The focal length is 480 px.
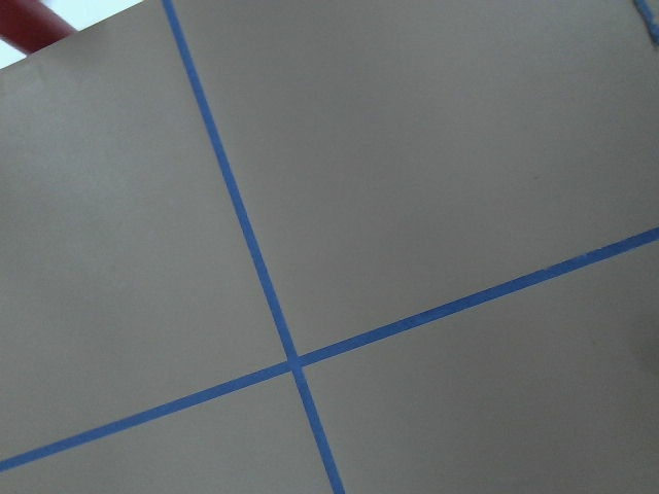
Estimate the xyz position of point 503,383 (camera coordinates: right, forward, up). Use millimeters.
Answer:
(146, 406, -113)

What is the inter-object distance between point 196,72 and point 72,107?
137 millimetres

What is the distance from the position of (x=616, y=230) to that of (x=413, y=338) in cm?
19.3

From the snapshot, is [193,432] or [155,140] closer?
[193,432]

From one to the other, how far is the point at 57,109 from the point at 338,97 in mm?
294

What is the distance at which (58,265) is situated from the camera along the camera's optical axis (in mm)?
480

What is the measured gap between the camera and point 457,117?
1.414 ft

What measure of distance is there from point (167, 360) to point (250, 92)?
0.884 feet

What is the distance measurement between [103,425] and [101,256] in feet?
0.533

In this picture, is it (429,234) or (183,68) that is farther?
(183,68)

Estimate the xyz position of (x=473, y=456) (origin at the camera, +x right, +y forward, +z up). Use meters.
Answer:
(0.121, 0.404, -0.175)

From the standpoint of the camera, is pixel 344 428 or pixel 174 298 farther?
pixel 174 298

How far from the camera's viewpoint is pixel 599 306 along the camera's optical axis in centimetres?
39.9

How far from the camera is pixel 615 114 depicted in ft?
1.347

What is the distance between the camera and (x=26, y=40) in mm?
513

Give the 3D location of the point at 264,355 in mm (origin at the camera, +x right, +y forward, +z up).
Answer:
(-60, 439, -97)

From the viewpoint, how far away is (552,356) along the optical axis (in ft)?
1.316

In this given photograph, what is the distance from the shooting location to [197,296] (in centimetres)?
45.4

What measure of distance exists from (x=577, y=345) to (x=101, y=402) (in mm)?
436

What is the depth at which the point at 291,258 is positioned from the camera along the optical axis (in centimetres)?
44.3

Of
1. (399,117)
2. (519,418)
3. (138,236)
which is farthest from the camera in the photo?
(138,236)

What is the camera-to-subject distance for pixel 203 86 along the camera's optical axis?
0.471 m

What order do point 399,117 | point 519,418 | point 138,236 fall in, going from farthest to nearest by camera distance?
point 138,236
point 399,117
point 519,418
